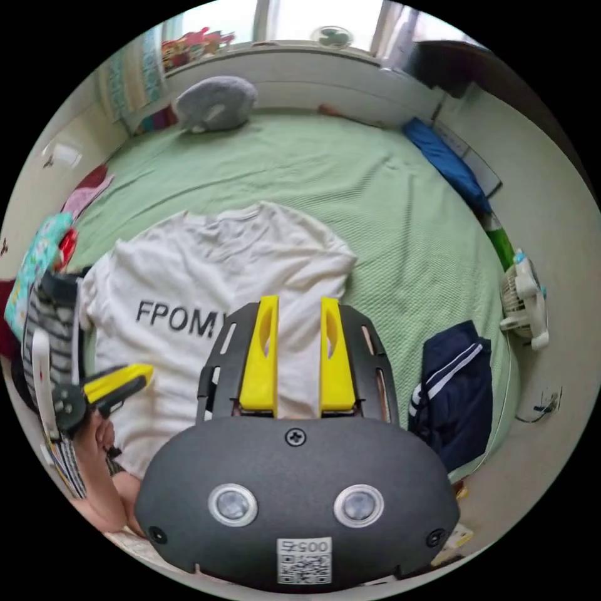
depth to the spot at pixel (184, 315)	28cm
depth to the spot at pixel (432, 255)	35cm
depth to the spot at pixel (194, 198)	38cm
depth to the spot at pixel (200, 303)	28cm
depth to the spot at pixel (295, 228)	33cm
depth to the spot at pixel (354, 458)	4cm
